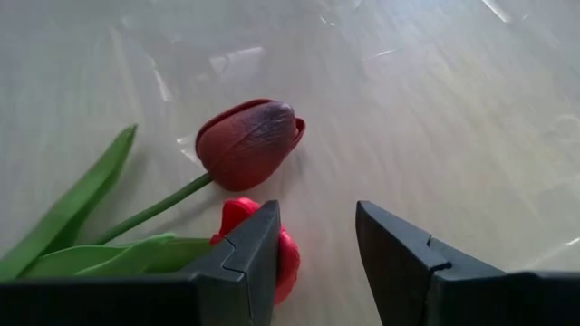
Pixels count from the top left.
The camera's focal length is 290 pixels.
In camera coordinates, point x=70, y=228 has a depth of 11.7 cm.
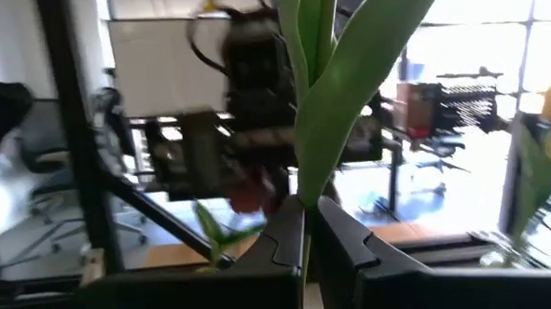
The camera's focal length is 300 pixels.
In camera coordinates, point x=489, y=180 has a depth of 304.6 cm.
